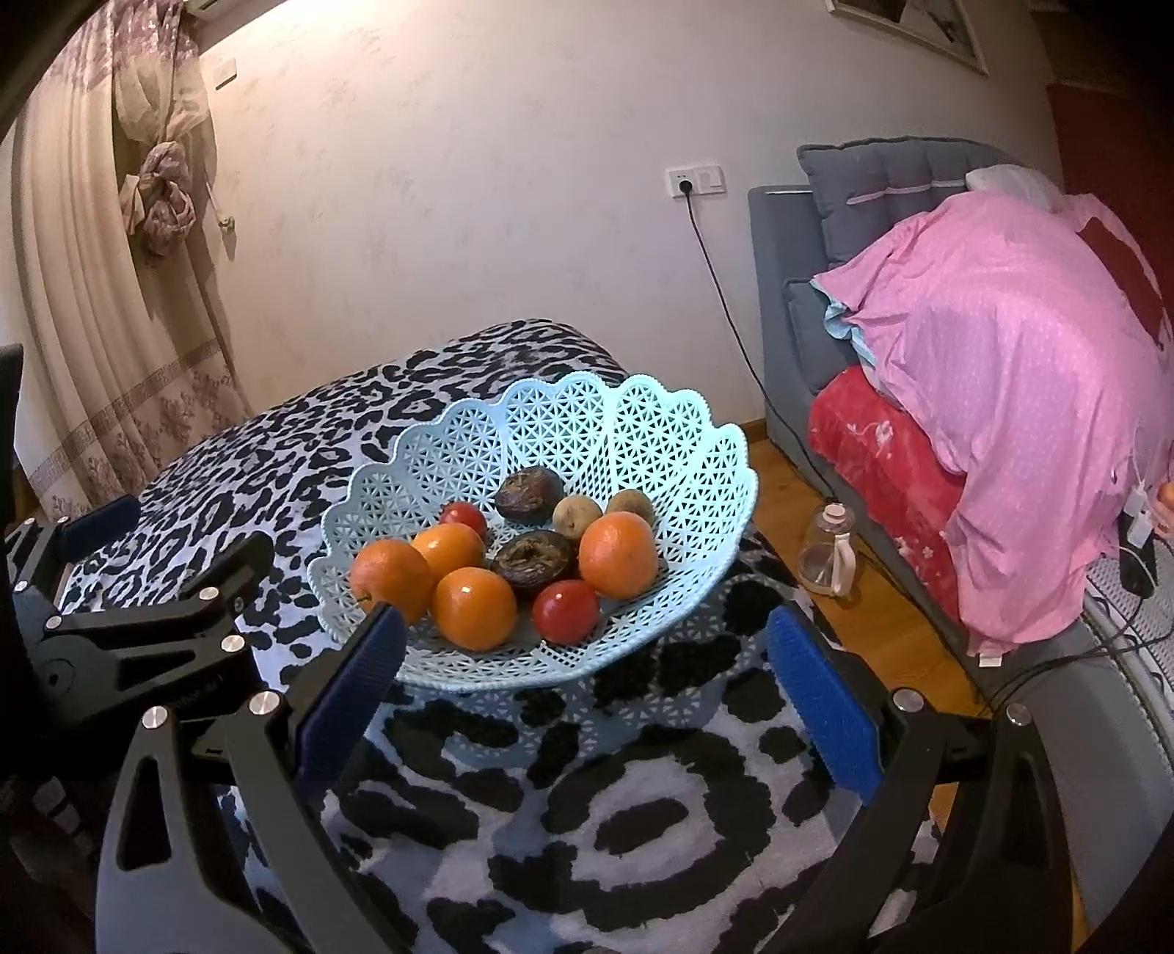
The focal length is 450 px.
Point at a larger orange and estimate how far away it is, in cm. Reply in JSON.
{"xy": [617, 548], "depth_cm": 18.8}
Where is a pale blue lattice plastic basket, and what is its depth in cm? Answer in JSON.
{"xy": [642, 435], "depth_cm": 26.5}
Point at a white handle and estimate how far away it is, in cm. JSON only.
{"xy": [845, 558], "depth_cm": 86.5}
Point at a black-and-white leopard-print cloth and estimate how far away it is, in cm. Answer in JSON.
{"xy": [654, 803], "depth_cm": 12.1}
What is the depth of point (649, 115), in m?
0.954
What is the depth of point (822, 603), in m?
0.938
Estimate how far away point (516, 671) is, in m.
0.169
